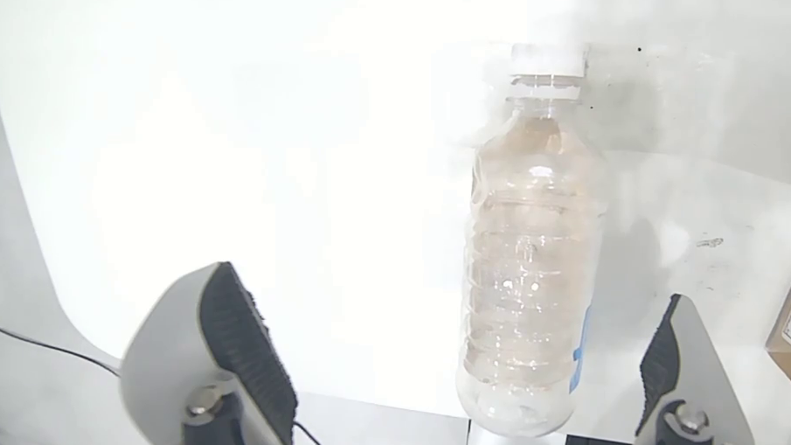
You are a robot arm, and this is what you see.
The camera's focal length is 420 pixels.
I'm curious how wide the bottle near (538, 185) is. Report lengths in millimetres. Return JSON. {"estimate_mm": 58}
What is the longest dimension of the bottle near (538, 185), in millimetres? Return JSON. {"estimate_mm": 174}
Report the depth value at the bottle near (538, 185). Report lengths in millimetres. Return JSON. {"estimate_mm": 171}
